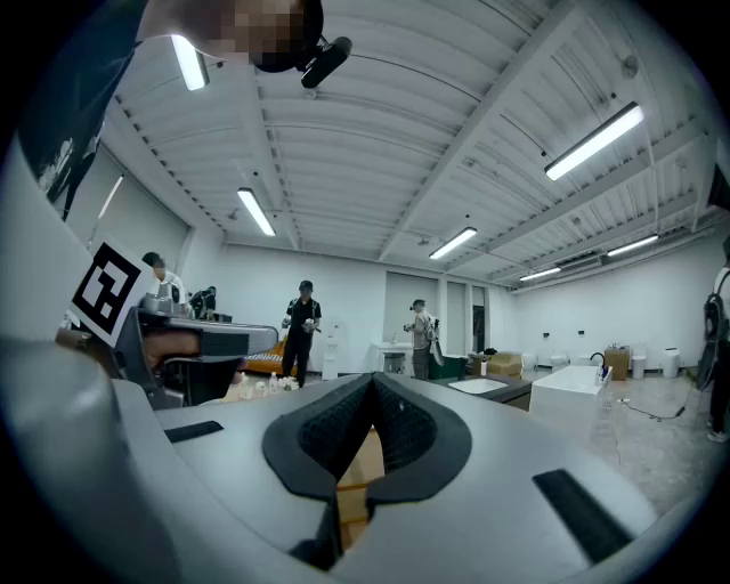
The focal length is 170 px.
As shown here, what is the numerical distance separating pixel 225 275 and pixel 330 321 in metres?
2.650

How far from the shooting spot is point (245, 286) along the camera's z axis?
129.29 inches

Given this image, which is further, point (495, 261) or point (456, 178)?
point (495, 261)

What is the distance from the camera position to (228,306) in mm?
3105

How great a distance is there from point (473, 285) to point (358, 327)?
365.9 cm

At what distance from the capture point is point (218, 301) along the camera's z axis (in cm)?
305.2

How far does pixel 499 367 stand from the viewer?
9.600 ft

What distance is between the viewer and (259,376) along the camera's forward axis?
8.225 ft

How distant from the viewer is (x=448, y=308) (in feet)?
14.706

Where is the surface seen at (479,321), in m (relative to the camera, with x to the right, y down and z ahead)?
(3.193, 0.913, 4.711)

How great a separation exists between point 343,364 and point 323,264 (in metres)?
2.252

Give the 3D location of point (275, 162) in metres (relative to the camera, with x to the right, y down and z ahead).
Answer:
(-1.167, -1.526, 1.610)

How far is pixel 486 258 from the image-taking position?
3.644 metres

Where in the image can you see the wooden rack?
(356, 469)

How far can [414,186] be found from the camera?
194.1cm

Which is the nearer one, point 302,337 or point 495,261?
point 302,337

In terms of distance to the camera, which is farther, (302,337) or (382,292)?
(382,292)

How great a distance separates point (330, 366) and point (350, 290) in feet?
5.480
